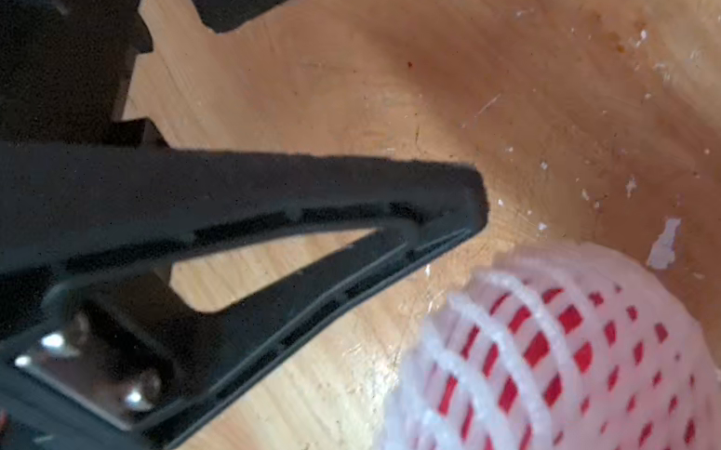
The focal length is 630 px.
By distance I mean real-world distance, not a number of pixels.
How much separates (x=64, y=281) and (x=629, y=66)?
0.670ft

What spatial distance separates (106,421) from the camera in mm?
126

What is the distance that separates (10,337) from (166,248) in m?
0.023

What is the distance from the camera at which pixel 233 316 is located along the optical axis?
5.26 inches

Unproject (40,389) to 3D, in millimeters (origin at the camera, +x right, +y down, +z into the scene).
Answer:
(-47, 24, 115)

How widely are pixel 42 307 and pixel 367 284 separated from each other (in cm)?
4.9

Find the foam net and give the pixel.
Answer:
(556, 414)

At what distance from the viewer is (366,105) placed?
0.297 metres

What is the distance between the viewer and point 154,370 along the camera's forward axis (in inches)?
5.10

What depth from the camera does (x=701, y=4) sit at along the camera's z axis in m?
0.217

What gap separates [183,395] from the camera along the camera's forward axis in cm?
12.9

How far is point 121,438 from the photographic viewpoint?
5.14 inches

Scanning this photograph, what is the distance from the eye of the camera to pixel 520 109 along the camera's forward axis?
253 millimetres

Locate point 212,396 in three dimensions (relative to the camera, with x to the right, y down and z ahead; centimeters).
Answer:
(-2.6, 3.1, 13.4)
